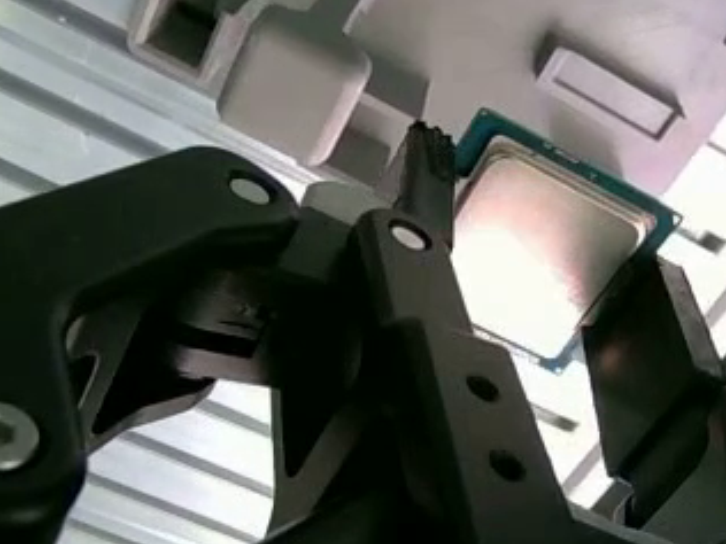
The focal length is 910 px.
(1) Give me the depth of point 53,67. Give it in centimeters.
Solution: Estimated at 38.3 centimeters.
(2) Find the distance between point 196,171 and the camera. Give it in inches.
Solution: Looks like 4.4 inches.
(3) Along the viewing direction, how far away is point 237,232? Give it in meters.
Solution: Point 237,232 sits about 0.105 meters away.
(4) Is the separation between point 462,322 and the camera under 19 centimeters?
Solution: Yes.
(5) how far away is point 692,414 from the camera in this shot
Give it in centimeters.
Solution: Point 692,414 sits about 12.5 centimeters away.
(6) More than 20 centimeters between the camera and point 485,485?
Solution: No.
